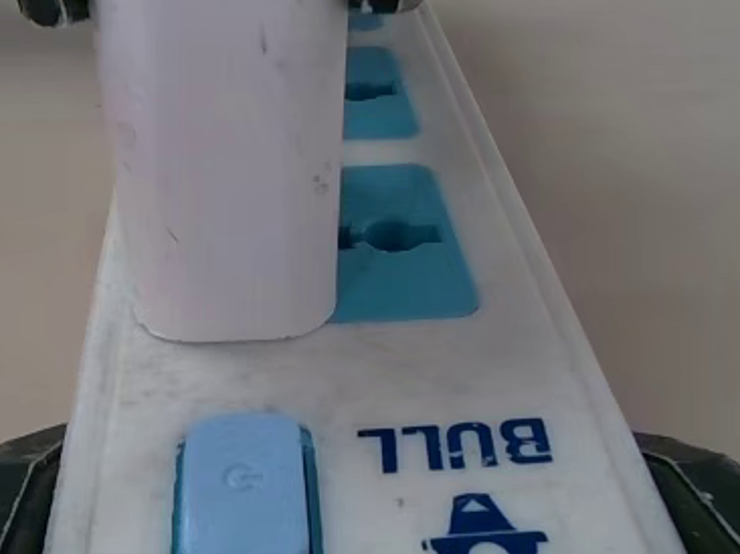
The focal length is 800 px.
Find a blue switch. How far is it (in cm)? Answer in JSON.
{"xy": [243, 504], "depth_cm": 7.0}
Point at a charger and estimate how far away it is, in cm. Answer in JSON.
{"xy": [221, 112], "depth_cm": 7.6}
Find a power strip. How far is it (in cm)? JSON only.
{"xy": [502, 496], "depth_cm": 7.3}
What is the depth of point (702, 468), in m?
0.078
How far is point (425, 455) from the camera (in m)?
0.077
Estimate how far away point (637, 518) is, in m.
0.070
